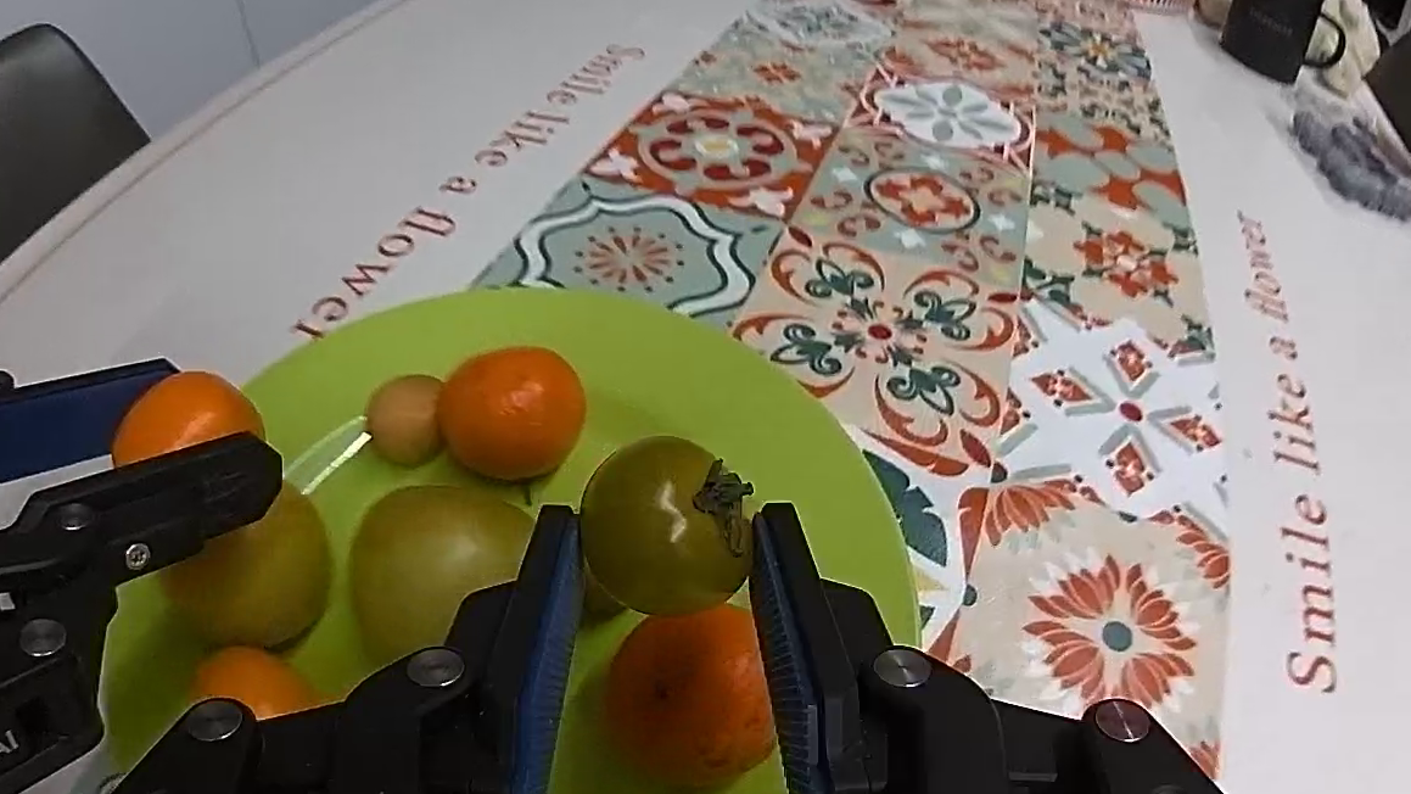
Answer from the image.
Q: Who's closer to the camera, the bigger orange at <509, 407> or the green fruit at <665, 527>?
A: The green fruit
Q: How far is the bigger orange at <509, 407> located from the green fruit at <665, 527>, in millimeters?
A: 94 millimeters
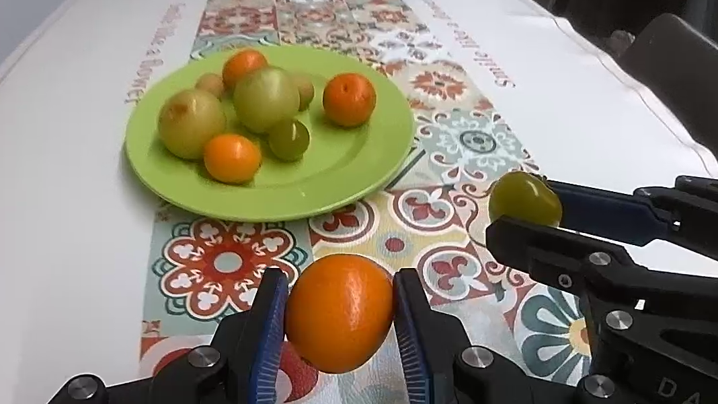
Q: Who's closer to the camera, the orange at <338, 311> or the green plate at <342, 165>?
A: The orange
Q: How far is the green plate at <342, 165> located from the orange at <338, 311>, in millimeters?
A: 186 millimeters
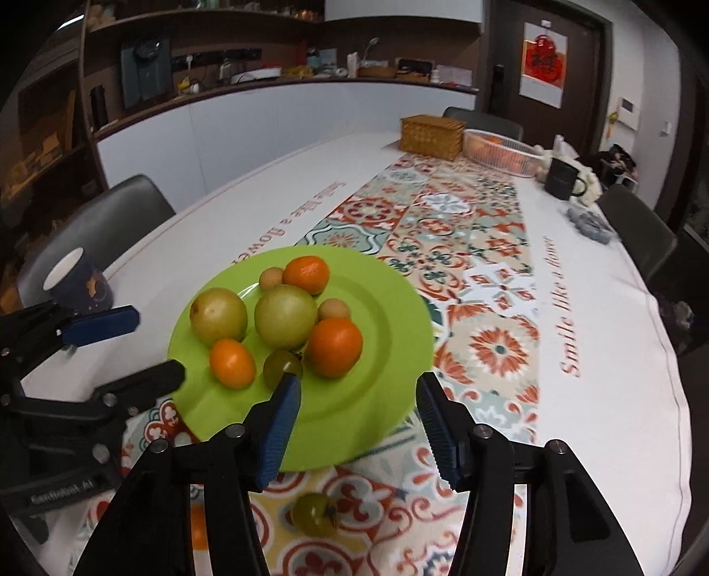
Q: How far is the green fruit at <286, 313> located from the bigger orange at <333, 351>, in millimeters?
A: 43 millimeters
